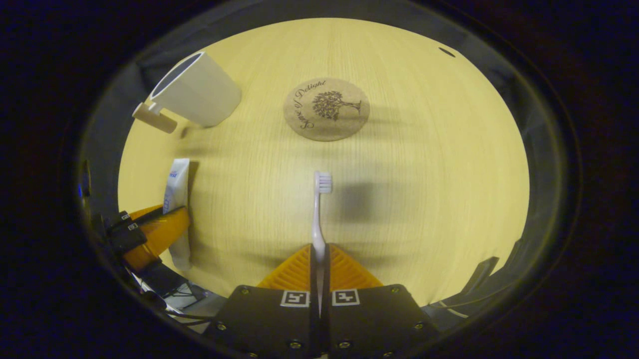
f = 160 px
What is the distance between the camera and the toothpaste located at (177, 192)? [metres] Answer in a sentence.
The toothpaste located at (177, 192) has a depth from the camera of 0.139 m.
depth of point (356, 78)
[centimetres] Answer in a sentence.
Relative to the camera, point (356, 78) sits at a depth of 14.6 cm.
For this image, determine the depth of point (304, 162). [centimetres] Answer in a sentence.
Measured from the camera, point (304, 162) is 15.4 cm away.
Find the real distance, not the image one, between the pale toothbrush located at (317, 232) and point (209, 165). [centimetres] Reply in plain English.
Straight-line distance, the pale toothbrush located at (317, 232) to point (209, 165): 15.3 cm.
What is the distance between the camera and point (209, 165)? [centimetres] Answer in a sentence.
The distance from the camera to point (209, 165) is 16.5 cm.
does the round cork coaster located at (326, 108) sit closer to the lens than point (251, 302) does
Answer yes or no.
no
